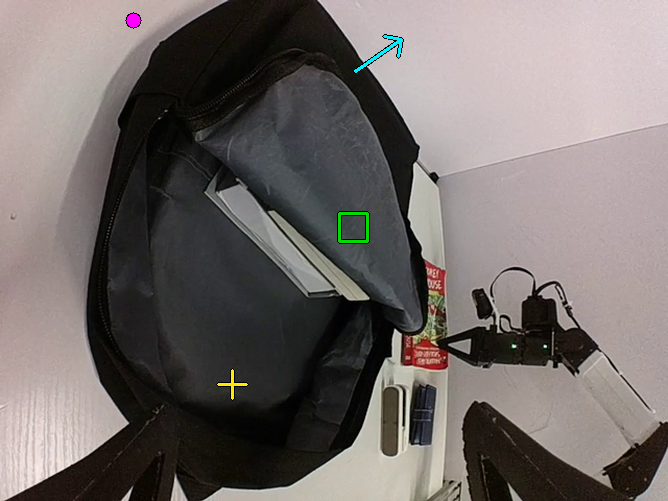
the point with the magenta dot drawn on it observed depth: 24.5 centimetres
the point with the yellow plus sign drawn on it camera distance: 25.0 centimetres
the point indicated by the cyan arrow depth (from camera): 50.3 centimetres
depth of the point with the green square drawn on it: 25.3 centimetres
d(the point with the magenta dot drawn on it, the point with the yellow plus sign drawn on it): 32.6 centimetres
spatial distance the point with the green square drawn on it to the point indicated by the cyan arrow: 41.9 centimetres
